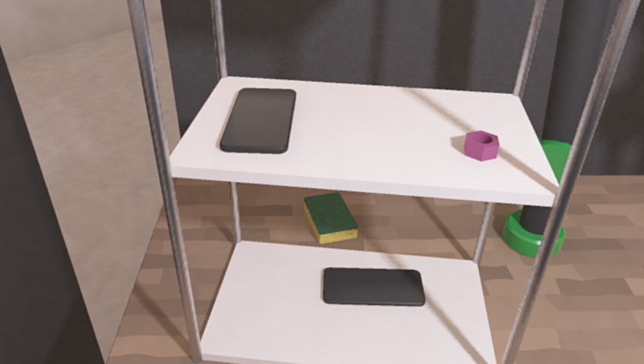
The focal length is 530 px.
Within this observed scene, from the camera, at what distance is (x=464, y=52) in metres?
1.076

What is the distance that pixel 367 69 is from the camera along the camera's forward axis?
1090mm

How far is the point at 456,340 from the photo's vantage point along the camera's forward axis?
0.715 metres

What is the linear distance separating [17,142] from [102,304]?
90.7cm

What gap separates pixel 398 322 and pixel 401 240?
0.192 metres

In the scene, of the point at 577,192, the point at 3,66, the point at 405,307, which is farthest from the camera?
the point at 577,192

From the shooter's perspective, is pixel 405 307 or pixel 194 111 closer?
pixel 405 307

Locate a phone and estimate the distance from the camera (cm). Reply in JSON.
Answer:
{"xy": [260, 121], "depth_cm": 59.2}

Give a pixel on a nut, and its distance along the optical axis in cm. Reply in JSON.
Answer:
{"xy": [481, 145], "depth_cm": 53.9}

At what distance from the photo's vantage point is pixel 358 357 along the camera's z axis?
689 millimetres

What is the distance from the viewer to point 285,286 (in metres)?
0.791

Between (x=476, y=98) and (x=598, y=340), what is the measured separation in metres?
0.379

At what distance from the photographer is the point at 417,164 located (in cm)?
53.9

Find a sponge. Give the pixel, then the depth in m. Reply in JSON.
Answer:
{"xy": [329, 218], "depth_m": 0.908}

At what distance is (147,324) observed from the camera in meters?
0.744

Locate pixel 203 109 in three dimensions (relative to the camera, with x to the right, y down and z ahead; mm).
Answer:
(-140, -86, 632)

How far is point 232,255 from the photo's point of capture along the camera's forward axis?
845 millimetres

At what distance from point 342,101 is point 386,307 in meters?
0.304

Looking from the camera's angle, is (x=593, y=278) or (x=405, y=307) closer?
(x=405, y=307)

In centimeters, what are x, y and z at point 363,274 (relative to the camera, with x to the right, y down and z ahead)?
(6.2, 13.9, 80.4)
